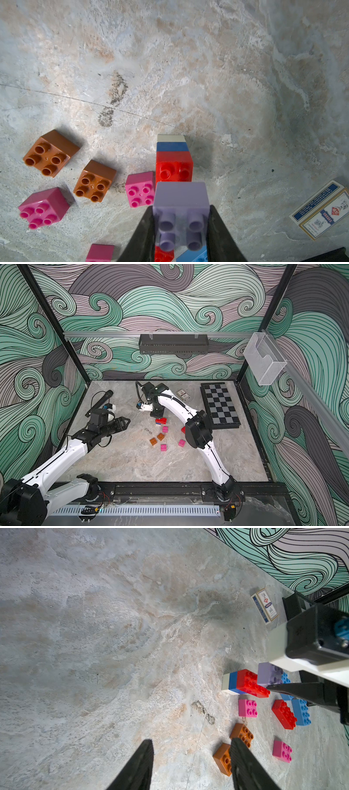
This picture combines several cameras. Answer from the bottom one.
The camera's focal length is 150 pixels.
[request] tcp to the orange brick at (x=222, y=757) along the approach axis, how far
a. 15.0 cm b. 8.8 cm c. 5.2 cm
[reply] b.
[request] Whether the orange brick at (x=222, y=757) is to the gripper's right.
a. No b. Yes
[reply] b.
